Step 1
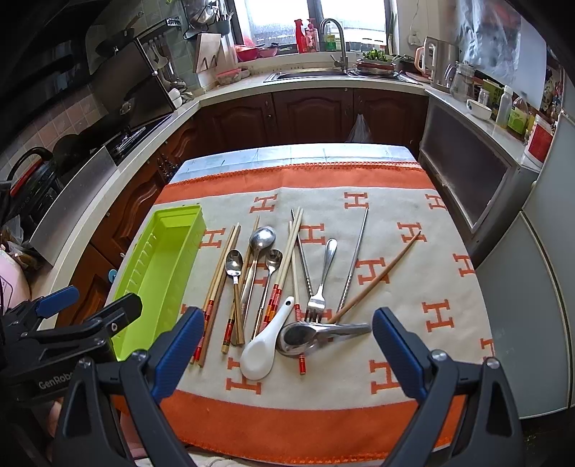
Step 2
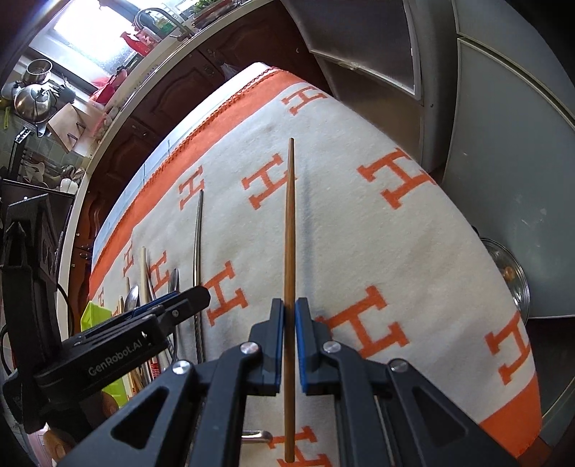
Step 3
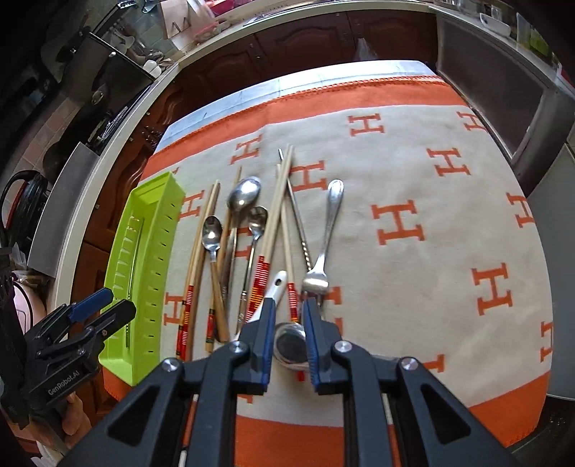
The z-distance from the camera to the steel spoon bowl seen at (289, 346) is 16.3 cm.
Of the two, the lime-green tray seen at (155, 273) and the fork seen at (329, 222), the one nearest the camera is the fork.
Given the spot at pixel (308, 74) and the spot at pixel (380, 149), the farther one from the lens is the spot at pixel (308, 74).
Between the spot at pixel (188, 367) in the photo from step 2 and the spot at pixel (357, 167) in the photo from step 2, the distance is 16.5 cm.
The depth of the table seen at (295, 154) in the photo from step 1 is 52.0 cm.
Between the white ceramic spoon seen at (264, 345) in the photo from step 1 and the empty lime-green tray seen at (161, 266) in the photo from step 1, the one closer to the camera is the white ceramic spoon.
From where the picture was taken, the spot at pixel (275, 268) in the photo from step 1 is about 31.8 cm away.
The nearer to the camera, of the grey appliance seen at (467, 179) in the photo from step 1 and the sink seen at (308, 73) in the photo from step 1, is the grey appliance.
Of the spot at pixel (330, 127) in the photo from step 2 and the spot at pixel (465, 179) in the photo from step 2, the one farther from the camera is the spot at pixel (465, 179) in the photo from step 2.
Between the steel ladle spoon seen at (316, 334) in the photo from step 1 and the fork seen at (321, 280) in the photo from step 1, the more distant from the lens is the fork.
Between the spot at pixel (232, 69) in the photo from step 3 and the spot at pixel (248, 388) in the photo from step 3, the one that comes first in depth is the spot at pixel (248, 388) in the photo from step 3.
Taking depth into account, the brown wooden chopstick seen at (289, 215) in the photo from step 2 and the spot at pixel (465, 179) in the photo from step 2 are 62.0 cm apart.
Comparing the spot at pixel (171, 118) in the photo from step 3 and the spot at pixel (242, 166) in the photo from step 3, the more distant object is the spot at pixel (171, 118) in the photo from step 3.
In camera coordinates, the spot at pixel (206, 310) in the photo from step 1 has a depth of 28.6 cm.
